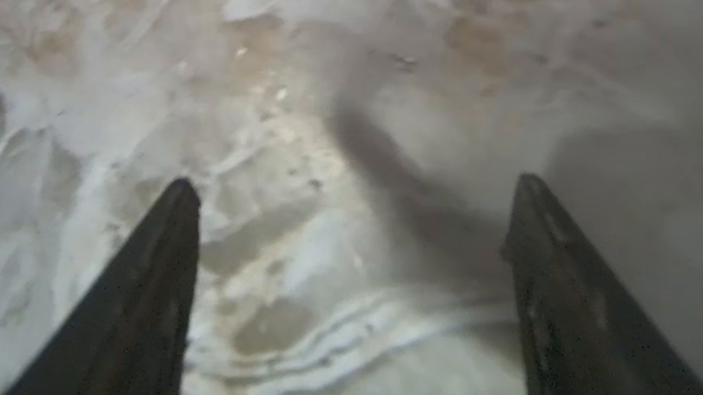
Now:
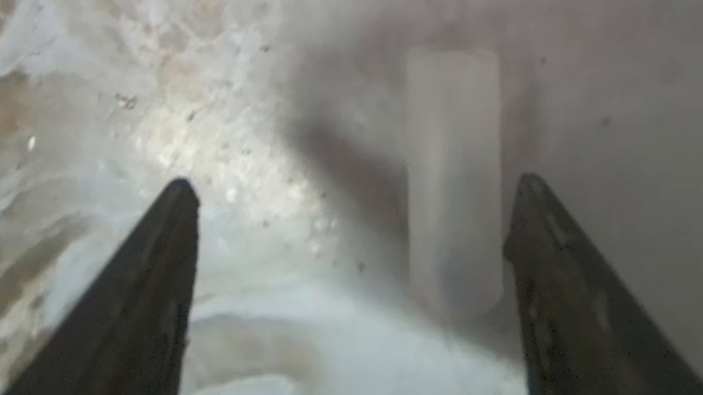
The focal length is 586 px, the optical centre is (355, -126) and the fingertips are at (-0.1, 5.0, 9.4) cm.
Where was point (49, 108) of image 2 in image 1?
[305, 59]
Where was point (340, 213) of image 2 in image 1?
[688, 234]
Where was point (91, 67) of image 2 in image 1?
[362, 19]
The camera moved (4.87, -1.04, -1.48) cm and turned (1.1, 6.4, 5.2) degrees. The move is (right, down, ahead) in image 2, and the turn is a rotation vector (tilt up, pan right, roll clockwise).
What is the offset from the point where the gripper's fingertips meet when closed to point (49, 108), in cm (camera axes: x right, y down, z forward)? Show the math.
Same point in image 1: (305, 59)
Lens distortion: small
Without the rotation = (305, 59) rotated by (-1.1, -6.4, -5.2) degrees = (256, 81)
Shift in x = 256 − 49 = 207 px
Pixels from centre = 256 − 355 = -99 px
Depth = (focal length × move right − pixels from centre × move ahead) / shift = (586 × 4.87 − (-99) × (-1.48)) / 207 = (2853.82 − 146.52) / 207 = 2707.3 / 207 = 13.1 cm
Right of the camera ≈ -6.9 cm
Down from the camera ≈ 4.9 cm
Offset = (right, down, depth) − fingertips = (-6.9, 4.9, 13.1) − (-0.1, 5.0, 9.4) = (-6.8, -0.1, 3.7) cm
Would closing now pinch that exact spot? no
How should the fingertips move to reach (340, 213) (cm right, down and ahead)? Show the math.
Same point in image 1: (688, 234)
Lens distortion: small
Without the rotation = (688, 234) rotated by (-1.1, -6.4, -5.2) degrees = (639, 201)
Shift in x = 639 − 340 = 299 px
Pixels from centre = 639 − 355 = 284 px
Depth = (focal length × move right − pixels from centre × move ahead) / shift = (586 × 4.87 − 284 × (-1.48)) / 299 = (2853.82 − (-420.32)) / 299 = 3274.14 / 299 = 11.0 cm
Right of the camera ≈ -0.3 cm
Down from the camera ≈ 6.0 cm
Offset = (right, down, depth) − fingertips = (-0.3, 6.0, 11.0) − (-0.1, 5.0, 9.4) = (-0.2, 1.0, 1.6) cm
Would closing now pinch that exact spot? maybe
